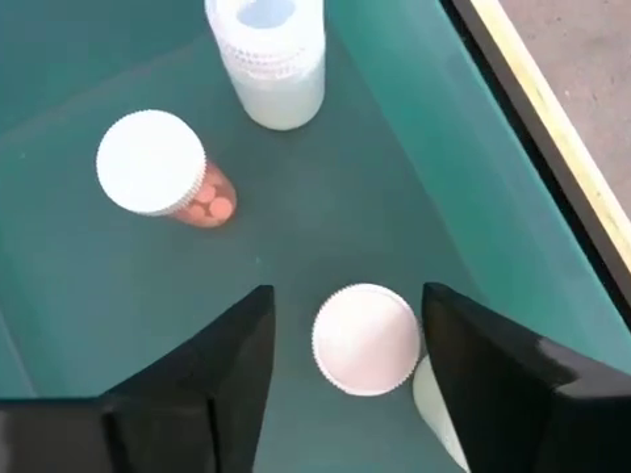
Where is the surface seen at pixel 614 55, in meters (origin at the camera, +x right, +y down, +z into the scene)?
(0.718, -0.433, 1.003)

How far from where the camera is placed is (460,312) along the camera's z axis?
0.281 feet

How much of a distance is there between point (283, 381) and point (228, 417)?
105 mm

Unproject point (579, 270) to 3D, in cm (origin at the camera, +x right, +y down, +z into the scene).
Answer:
(6.6, 0.8, 10.5)

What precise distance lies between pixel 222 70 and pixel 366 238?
9.1cm

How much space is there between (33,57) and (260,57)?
87 mm

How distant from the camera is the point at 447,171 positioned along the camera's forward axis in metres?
0.146

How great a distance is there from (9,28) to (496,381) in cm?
16.4

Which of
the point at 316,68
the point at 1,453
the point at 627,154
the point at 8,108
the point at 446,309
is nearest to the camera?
the point at 1,453

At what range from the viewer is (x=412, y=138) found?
0.522 ft

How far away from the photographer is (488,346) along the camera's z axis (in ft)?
0.242

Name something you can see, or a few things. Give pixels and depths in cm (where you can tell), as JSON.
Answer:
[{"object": "white-capped bottle", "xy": [364, 338], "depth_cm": 10.2}, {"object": "orange-pill bottle", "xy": [162, 167], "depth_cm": 10.9}, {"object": "clear bottle", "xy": [270, 55]}]

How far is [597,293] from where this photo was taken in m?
0.103

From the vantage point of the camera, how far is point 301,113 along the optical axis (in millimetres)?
157

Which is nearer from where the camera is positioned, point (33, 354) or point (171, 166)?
point (171, 166)

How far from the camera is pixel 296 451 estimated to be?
16.4 cm

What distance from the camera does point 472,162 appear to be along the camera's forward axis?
128mm

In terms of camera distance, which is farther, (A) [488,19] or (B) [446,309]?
(A) [488,19]
